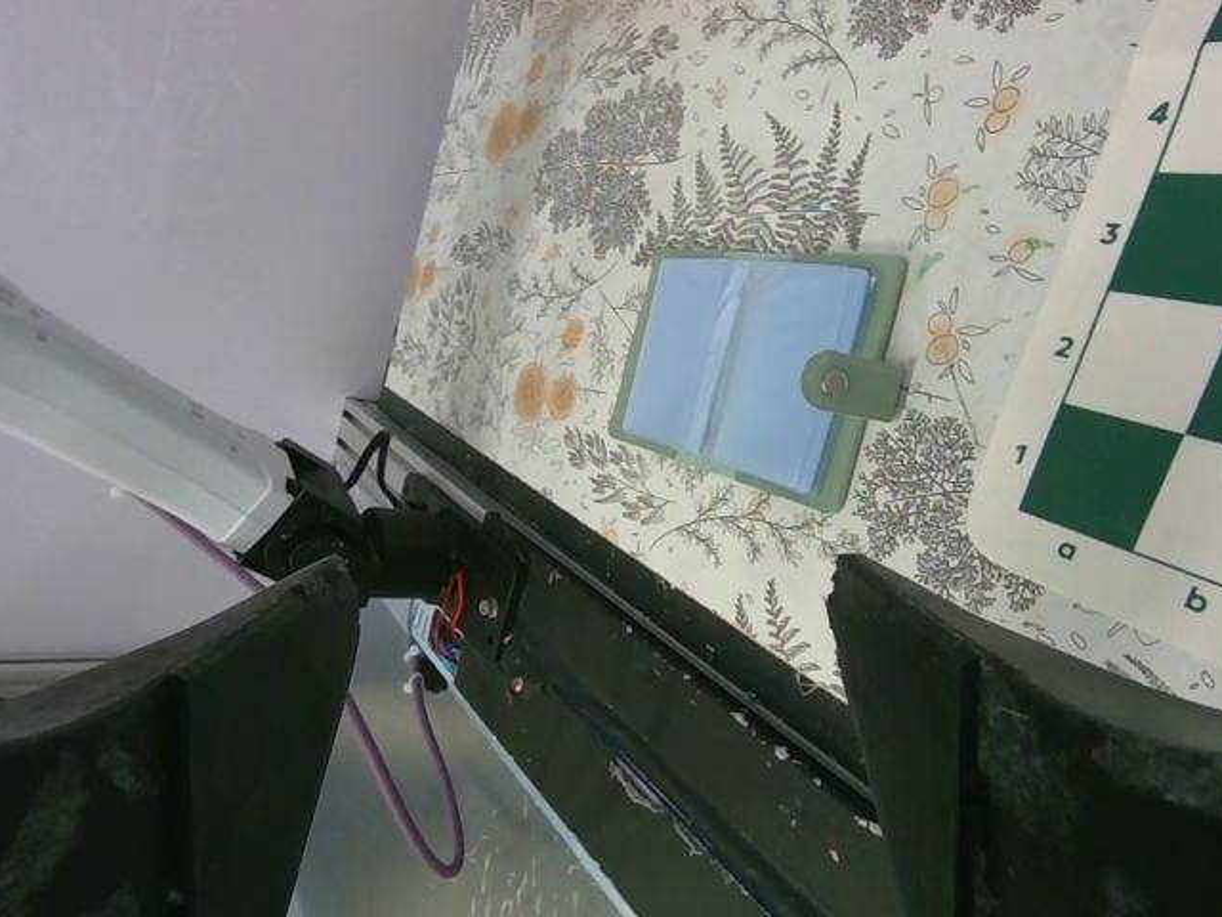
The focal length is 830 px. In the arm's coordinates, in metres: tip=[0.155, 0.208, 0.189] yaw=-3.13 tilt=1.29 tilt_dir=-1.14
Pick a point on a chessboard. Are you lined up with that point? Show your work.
Chessboard: at (1188, 491)
Where the gripper would land if lowered straight down: (1084, 593)
Error right in the image: about 0.031 m
Error up in the image: about 0.028 m
Image right, in the arm's axes = (cos(yaw), sin(yaw)) = (cos(-3.13), sin(-3.13)) = (-1.000, -0.012)
Image up, in the arm's axes = (-sin(yaw), cos(yaw)) = (0.012, -1.000)
Move = error right * image right + error up * image up = 0.031 * (-1.000, -0.012) + 0.028 * (0.012, -1.000) = (-0.031, -0.028) m
Target = tip + move = (0.155, 0.208) + (-0.031, -0.028) = (0.124, 0.180) m
Length of the move = sqrt((-0.031)^2 + (-0.028)^2) = 0.042 m
Lined up (within 0.02 m)? 0.042 >= 0.02, so no
